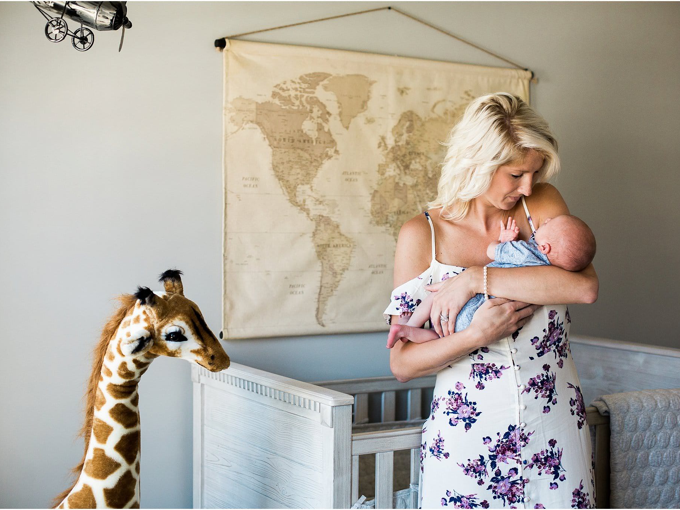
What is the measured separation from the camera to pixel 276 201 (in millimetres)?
2087

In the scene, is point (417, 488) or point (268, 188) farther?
point (268, 188)

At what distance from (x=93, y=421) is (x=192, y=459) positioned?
80 centimetres

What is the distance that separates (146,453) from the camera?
1.99 m

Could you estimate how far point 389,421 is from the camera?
223 centimetres

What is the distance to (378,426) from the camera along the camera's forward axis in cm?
220

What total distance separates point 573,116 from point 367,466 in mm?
1605

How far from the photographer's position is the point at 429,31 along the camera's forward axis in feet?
7.60

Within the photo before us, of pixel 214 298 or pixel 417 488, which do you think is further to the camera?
pixel 214 298

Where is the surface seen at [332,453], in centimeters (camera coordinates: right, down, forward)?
(-2, 42, 137)

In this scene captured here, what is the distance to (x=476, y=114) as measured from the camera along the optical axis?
4.43ft

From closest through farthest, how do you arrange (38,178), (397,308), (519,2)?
1. (397,308)
2. (38,178)
3. (519,2)

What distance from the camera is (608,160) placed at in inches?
105

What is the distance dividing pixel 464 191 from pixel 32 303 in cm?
127

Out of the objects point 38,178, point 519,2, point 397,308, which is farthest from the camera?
point 519,2

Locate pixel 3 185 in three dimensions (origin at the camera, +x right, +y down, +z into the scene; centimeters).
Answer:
(-94, -19, 180)

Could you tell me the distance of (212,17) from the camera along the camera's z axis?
2.01 meters

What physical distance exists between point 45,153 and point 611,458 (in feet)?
5.79

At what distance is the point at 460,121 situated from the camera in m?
1.40

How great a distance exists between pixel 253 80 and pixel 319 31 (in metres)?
0.31

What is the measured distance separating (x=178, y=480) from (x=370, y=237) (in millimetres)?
1013

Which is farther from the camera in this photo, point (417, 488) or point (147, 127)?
point (147, 127)

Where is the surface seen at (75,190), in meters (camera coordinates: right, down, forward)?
(-0.77, -0.19, 1.88)
